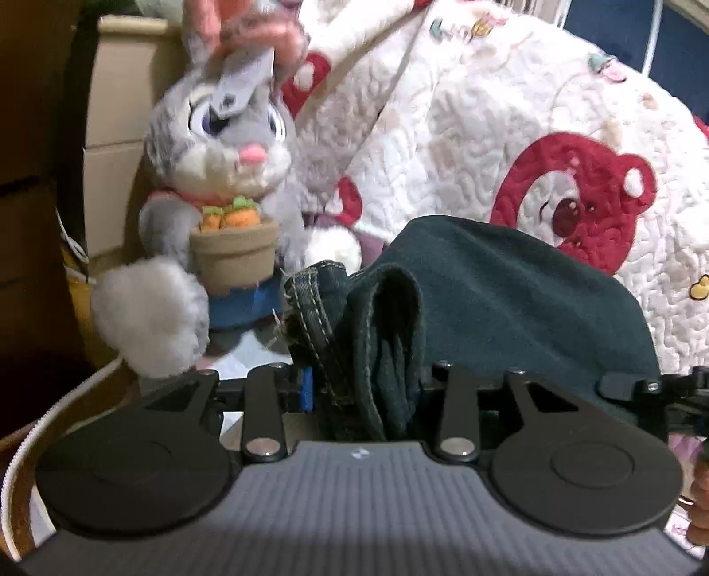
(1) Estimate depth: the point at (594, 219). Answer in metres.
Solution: around 0.354m
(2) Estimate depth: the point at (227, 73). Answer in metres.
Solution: around 0.288m
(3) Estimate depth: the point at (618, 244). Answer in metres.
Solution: around 0.343m
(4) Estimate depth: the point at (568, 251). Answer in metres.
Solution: around 0.378m
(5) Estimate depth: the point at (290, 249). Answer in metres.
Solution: around 0.354m
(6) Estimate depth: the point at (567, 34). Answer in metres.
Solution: around 0.319m
